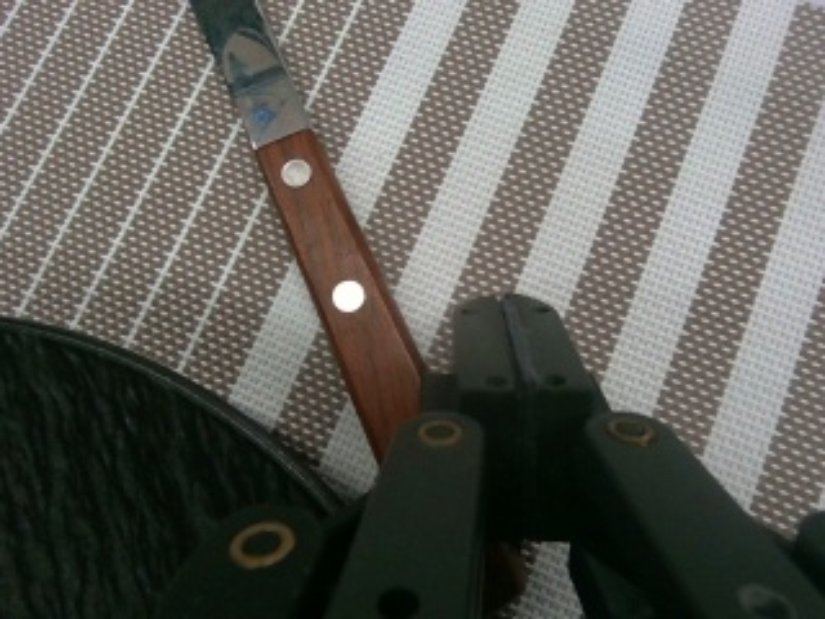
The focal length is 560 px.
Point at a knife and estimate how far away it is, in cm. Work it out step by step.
Pixel: (333, 264)
Opposite edges: (288, 230), (347, 206)
Size in pixels = sqrt((347 - 288)**2 + (230 - 206)**2) = 64 px
Real size ~ 1.2 cm
Distance = focal length * real size / size in pixels = 560 * 1.2 / 64 = 10.5 cm
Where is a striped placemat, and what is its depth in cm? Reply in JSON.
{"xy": [702, 194], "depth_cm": 11.7}
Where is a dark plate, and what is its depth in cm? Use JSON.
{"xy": [42, 452], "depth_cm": 9.6}
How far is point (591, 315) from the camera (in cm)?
11.4
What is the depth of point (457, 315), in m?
0.094
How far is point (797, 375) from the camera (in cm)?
11.0
